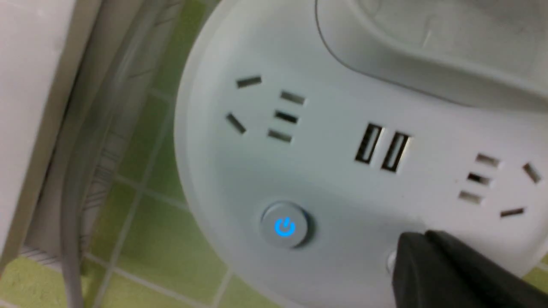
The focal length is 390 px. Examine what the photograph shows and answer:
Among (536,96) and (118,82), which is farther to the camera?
(118,82)

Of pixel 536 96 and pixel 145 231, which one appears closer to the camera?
pixel 536 96

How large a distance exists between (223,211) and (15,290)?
115mm

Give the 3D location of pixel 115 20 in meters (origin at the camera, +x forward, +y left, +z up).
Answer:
(0.138, 0.059, 0.050)

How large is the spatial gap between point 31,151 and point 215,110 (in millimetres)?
57

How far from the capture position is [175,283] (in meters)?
0.167

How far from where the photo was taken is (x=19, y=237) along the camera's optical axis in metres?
0.132

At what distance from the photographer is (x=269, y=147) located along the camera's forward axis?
0.399 feet

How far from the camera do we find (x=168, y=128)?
152mm

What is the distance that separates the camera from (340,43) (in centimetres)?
11.3

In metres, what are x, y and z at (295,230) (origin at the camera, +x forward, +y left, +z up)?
(0.125, -0.004, -0.022)

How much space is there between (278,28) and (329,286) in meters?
0.085

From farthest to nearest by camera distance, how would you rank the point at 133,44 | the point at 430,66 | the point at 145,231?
1. the point at 145,231
2. the point at 133,44
3. the point at 430,66

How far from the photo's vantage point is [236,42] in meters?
0.116

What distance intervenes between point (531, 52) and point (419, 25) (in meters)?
0.034

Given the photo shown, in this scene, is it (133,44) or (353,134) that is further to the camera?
(133,44)

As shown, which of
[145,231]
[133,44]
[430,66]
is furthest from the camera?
[145,231]

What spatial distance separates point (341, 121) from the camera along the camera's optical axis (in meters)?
0.119

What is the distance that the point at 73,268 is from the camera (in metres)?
0.161

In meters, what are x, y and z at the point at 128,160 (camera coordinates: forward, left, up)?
(0.156, 0.061, 0.000)

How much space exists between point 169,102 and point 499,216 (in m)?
0.122

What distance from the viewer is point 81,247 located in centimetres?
16.3

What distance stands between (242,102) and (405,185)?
0.057 m
